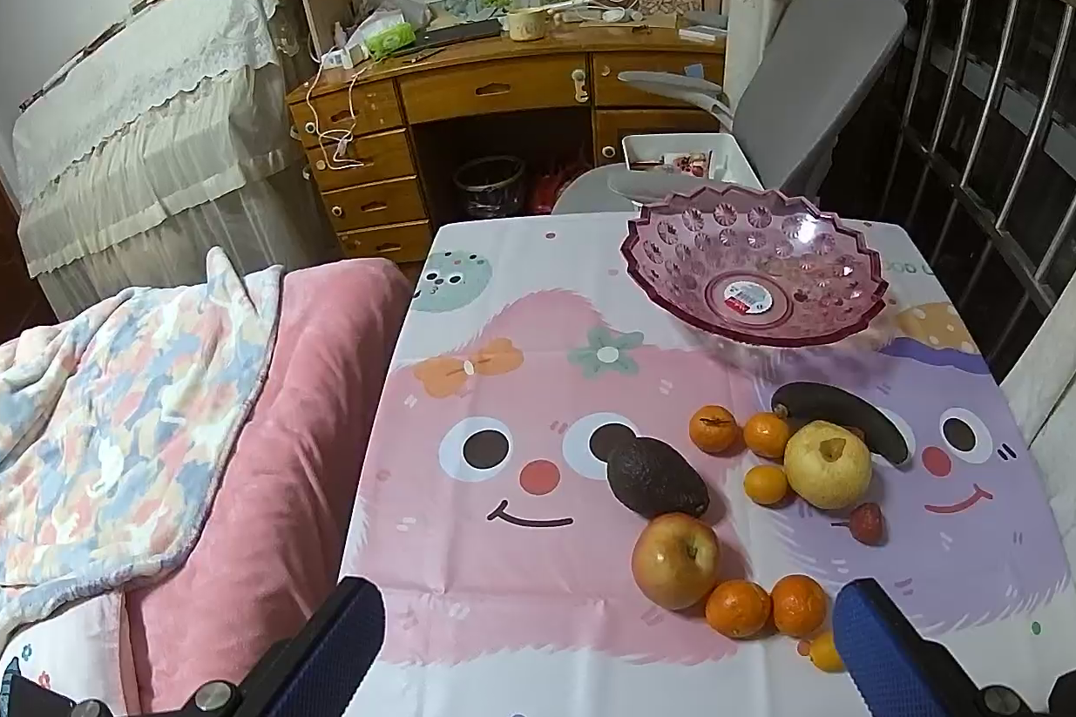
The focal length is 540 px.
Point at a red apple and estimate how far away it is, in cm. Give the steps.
Position in the image: (675, 554)
Edges: (656, 602), (697, 519)
Apparent span = sqrt((697 - 656)**2 + (602 - 519)**2) = 93 px
True span ~ 6.3 cm
Distance = focal length * true span / apparent span = 540 * 6.3 / 93 = 36.6 cm
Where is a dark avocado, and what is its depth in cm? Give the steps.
Position in the image: (651, 479)
Edges: (607, 479), (700, 476)
Apparent span = sqrt((700 - 607)**2 + (479 - 476)**2) = 93 px
True span ~ 6.9 cm
Distance = focal length * true span / apparent span = 540 * 6.9 / 93 = 40.1 cm
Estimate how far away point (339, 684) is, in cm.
8.6
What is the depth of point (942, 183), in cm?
69.1
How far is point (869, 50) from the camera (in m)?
0.53
